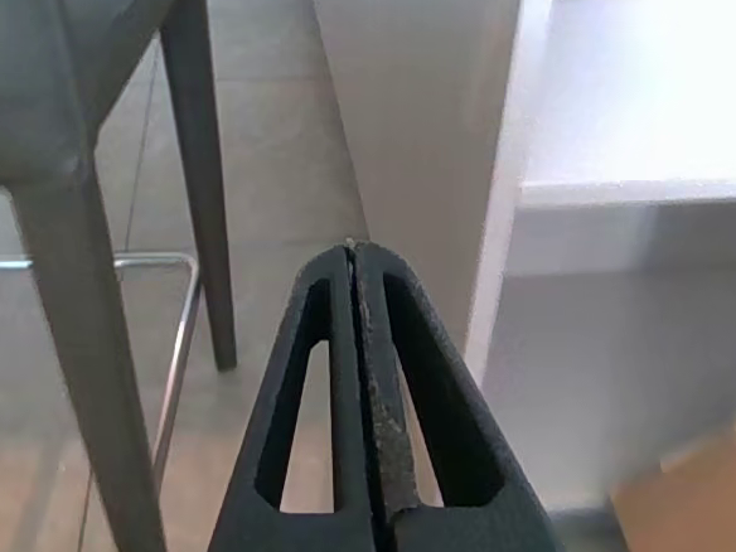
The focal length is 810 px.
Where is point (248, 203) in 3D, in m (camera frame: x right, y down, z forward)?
(-0.199, -0.118, 1.326)

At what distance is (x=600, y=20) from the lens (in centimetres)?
73.5

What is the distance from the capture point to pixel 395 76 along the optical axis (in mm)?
840

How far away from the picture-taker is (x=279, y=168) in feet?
4.643

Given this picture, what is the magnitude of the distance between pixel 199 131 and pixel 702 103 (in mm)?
449

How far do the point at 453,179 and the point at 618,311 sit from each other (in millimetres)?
403

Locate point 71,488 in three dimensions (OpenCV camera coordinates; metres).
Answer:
(-0.329, 0.235, 0.865)

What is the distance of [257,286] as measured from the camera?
1.161 metres

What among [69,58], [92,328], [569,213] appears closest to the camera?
[69,58]

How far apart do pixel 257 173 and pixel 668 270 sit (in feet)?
2.291

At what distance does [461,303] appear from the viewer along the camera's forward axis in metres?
0.613

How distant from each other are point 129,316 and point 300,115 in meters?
0.634

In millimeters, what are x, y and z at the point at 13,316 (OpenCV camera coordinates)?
(-493, 57, 1081)

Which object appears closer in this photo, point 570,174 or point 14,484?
point 570,174

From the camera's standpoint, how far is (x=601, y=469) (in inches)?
30.37

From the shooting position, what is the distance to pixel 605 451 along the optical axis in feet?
2.594

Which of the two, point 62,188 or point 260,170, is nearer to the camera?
point 62,188

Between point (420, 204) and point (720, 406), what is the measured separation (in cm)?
37.0

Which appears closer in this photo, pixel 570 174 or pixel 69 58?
pixel 69 58

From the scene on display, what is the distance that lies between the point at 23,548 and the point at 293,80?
1.143 meters

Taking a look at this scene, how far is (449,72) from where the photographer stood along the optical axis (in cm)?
61.7

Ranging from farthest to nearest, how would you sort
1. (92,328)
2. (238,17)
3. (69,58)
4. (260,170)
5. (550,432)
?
(238,17) > (260,170) > (550,432) > (92,328) > (69,58)

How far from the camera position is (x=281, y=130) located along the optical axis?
1520 millimetres
